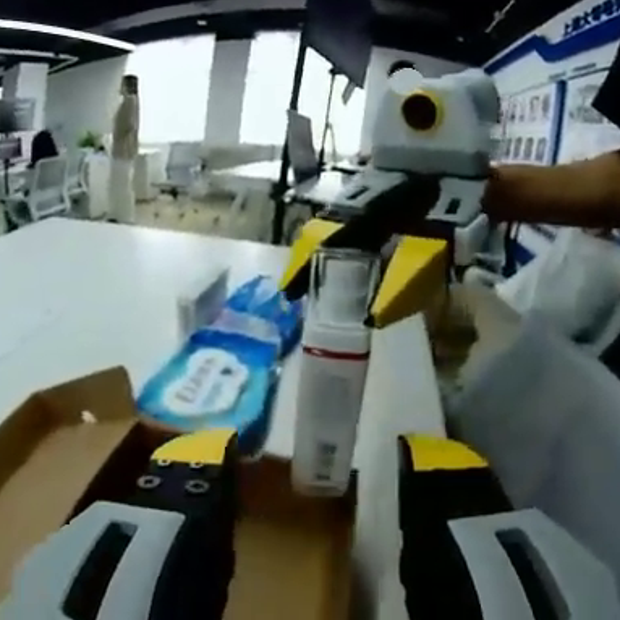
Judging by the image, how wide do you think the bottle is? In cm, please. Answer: 2.7 centimetres
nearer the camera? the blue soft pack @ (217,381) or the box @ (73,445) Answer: The box
